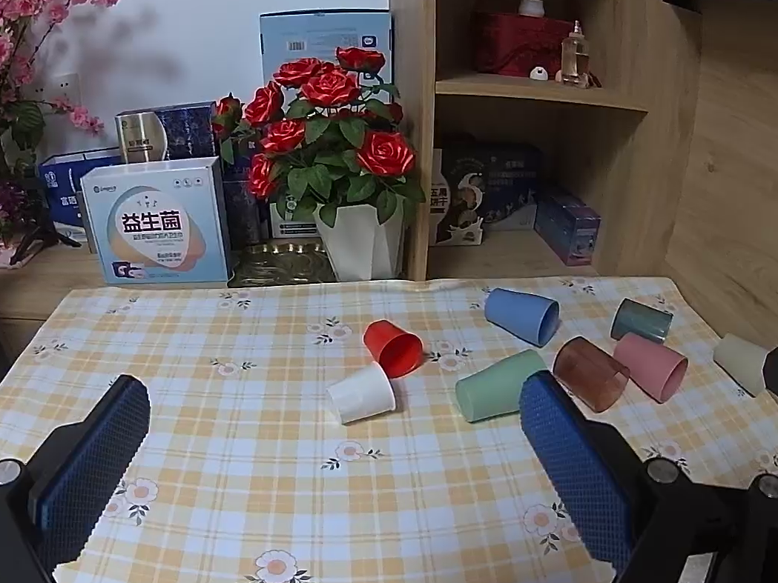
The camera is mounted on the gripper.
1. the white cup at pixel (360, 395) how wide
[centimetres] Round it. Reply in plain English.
The real-world width of the white cup at pixel (360, 395) is close to 7 cm.
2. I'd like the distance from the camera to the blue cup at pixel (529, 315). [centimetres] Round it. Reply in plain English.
From the viewpoint of this photo, the blue cup at pixel (529, 315) is 59 cm away.
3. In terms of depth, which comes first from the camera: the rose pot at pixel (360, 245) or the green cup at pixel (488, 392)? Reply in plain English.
Out of the rose pot at pixel (360, 245) and the green cup at pixel (488, 392), closest to the camera is the green cup.
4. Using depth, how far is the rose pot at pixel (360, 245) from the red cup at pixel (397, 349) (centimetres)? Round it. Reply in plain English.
Measured in 3D, the distance from the rose pot at pixel (360, 245) to the red cup at pixel (397, 349) is 20 cm.
